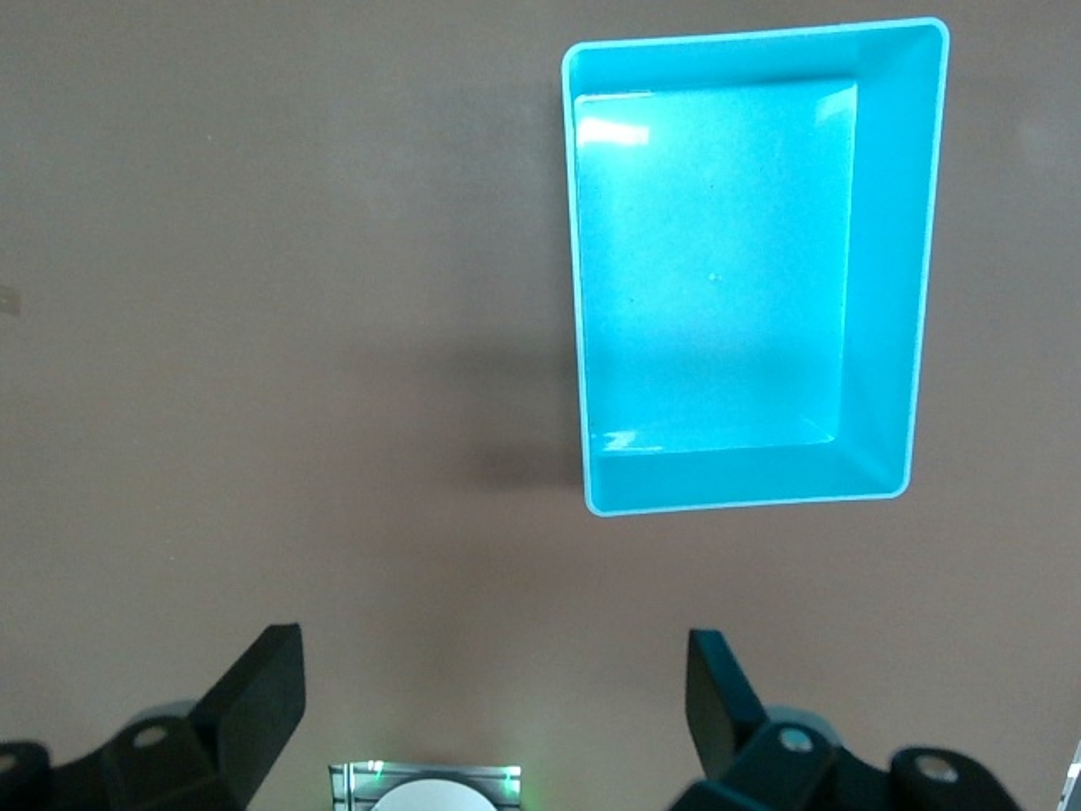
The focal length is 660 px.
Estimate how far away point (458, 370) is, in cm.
55.6
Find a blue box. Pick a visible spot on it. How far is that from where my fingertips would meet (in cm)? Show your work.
Where the fingertips would meet: at (501, 646), depth ≈ 16.4 cm
Blue box: at (887, 254), depth ≈ 48.0 cm
Forward = object depth − fingertip depth = 48.0 − 16.4 = 31.6 cm
Right of the fingertips ≈ 26.4 cm
Down from the fingertips ≈ -17.3 cm
Straight-line distance = √(forward² + right² + down²) = √(31.6² + 26.4² + (-17.3)²) = 44.7 cm
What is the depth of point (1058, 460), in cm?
57.6
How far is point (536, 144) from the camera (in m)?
0.509
